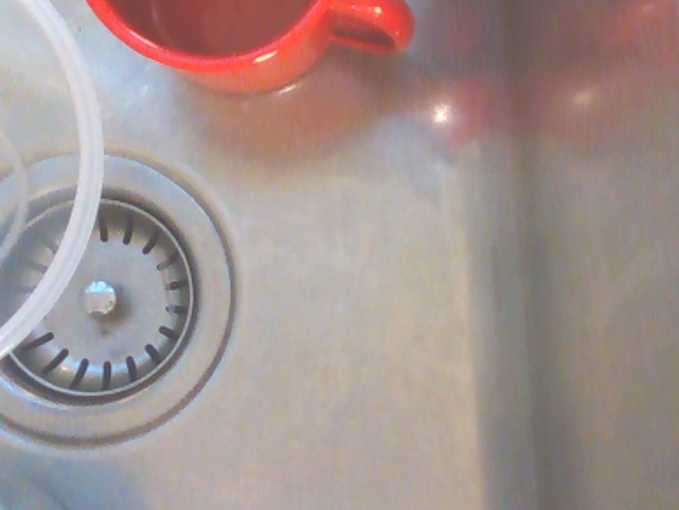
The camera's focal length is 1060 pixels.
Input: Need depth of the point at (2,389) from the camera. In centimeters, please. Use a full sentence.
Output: The estimated depth of the point at (2,389) from the camera is 39.4 cm.
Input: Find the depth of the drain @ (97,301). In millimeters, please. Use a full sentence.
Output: From where the picture was taken, the drain @ (97,301) is about 397 mm away.
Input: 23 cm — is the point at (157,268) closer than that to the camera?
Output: Nope.
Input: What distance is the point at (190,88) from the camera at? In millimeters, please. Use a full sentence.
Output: The point at (190,88) appears at a camera distance of 402 mm.
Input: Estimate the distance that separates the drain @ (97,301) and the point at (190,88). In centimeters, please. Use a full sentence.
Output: In the real scene, the drain @ (97,301) and the point at (190,88) are separated by 8.7 cm, point to point.
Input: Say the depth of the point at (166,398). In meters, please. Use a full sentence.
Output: Looking through the camera, the point at (166,398) is about 0.393 m away.
